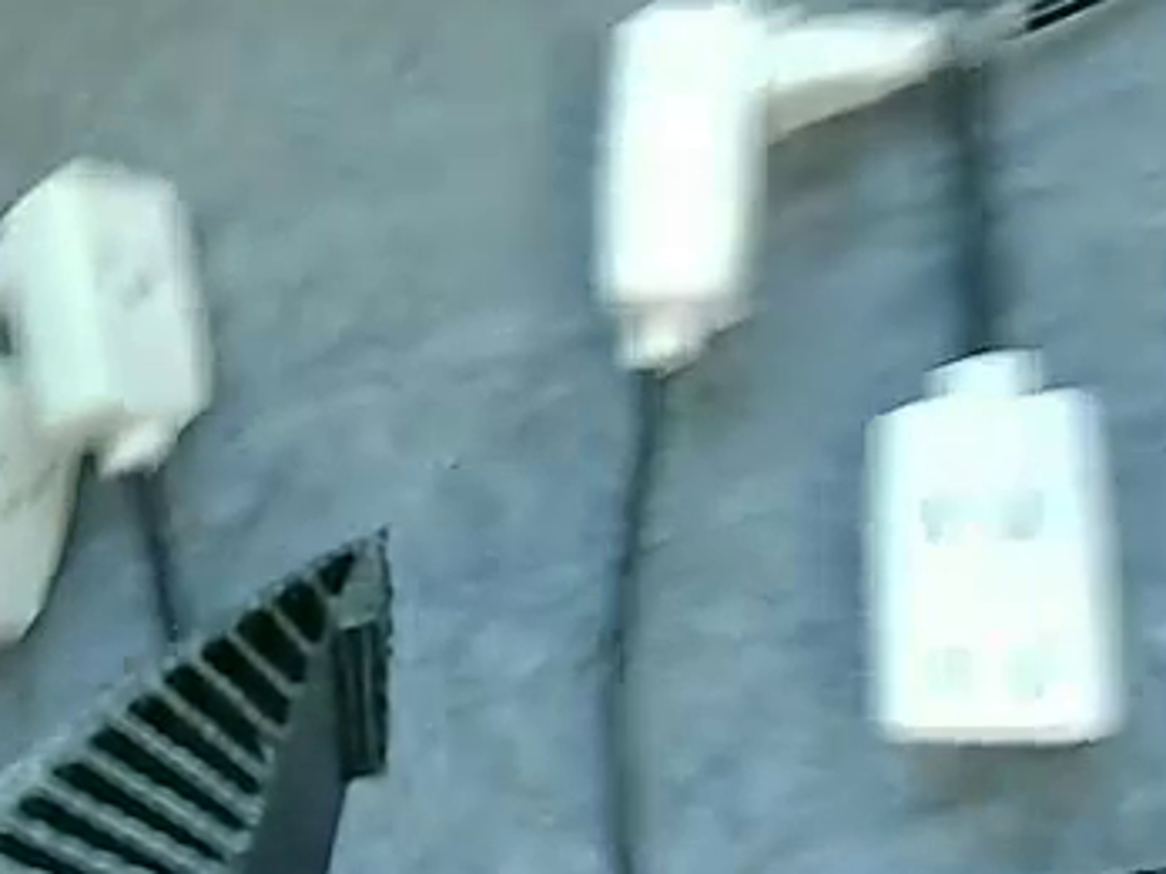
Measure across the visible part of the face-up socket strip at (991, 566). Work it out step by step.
Real size ≈ 6.1 cm
Edges: (983, 356), (999, 745)
Size in the image = √((999 − 983)² + (745 − 356)²) = 389 px
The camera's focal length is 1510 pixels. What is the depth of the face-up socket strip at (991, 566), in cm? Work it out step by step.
Depth = focal length × real size ÷ size in the image = 1510 × 6.1 ÷ 389 = 23.7 cm
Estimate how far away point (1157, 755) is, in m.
0.23
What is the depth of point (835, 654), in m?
0.25
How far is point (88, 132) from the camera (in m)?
0.37
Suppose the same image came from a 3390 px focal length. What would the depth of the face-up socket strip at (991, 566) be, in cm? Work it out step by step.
Depth = focal length × real size ÷ size in the image = 3390 × 6.1 ÷ 389 = 53.2 cm
